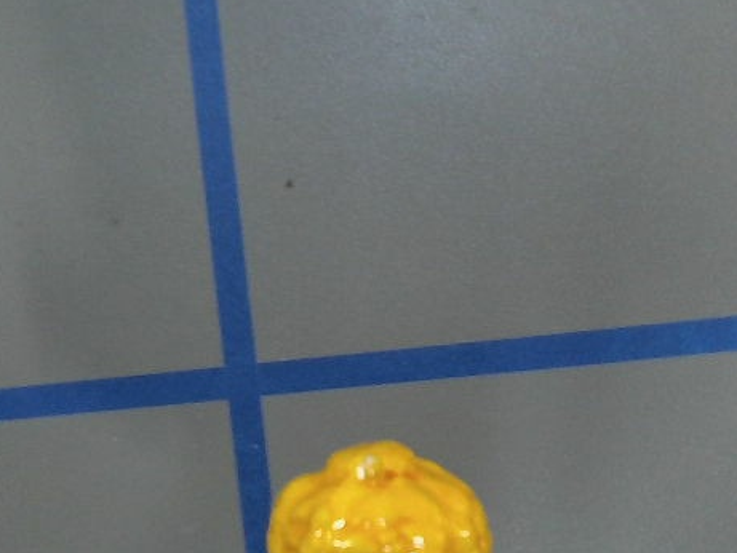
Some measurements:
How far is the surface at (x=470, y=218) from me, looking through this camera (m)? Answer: The estimated depth of the surface at (x=470, y=218) from the camera is 0.219 meters.
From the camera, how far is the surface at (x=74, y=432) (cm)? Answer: Seen from the camera, the surface at (x=74, y=432) lies at a depth of 22.1 centimeters.
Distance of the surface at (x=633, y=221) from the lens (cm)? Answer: The surface at (x=633, y=221) is at a depth of 21.9 centimeters.
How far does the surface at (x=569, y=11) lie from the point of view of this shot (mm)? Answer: Relative to the camera, the surface at (x=569, y=11) sits at a depth of 219 millimeters.
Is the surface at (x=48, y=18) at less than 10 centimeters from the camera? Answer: no
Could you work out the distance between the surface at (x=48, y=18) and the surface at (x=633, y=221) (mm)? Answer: As the crow flies, the surface at (x=48, y=18) to the surface at (x=633, y=221) is 184 millimeters.
